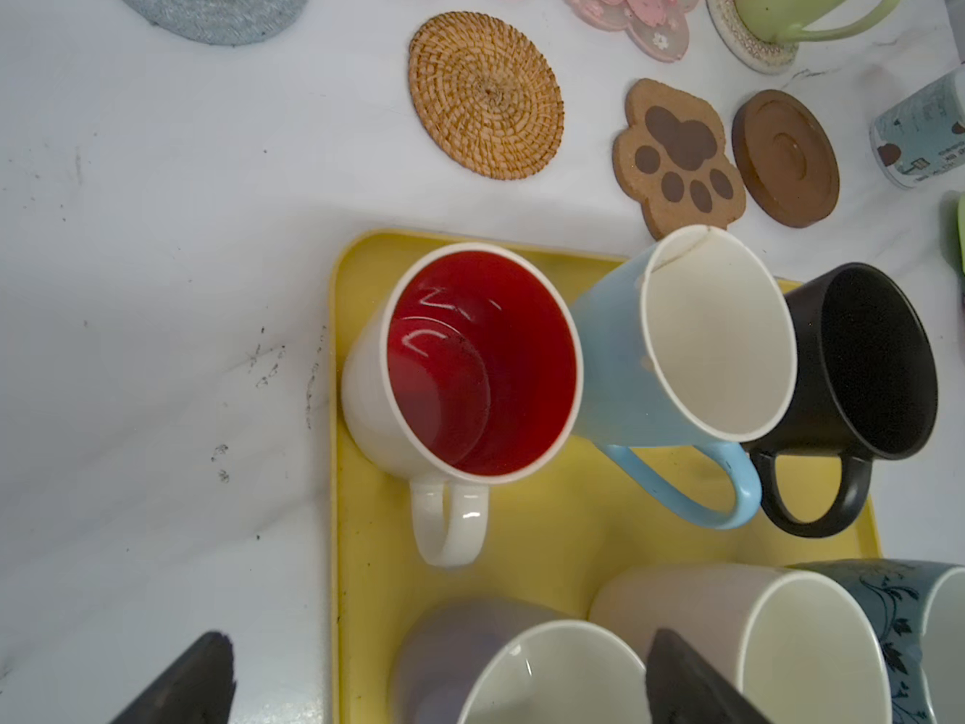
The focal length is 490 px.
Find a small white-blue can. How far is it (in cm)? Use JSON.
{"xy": [942, 128], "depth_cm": 41.7}
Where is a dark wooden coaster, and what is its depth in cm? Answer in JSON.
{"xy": [783, 152], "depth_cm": 39.7}
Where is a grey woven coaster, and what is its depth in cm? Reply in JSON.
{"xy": [218, 1], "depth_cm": 25.1}
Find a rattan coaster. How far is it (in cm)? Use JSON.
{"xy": [483, 89], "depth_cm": 30.4}
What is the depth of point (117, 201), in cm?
22.2
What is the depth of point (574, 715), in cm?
20.8
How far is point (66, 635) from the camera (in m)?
0.188
